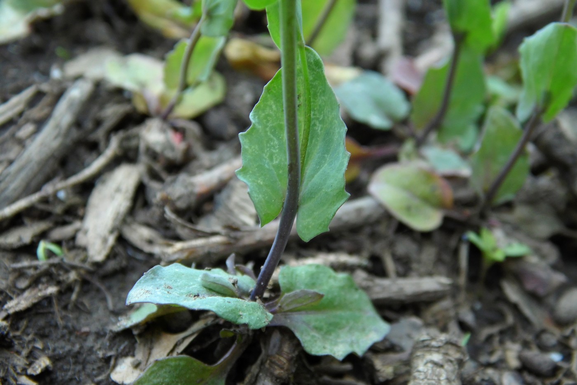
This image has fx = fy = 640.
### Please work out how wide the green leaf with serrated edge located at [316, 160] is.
Close to 17 mm.

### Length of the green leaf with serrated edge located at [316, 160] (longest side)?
Estimated 30 mm.

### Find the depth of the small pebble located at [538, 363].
Depth: 125 mm.

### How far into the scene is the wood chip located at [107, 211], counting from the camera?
That's 130 mm.

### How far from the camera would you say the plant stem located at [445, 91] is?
145 mm, roughly.

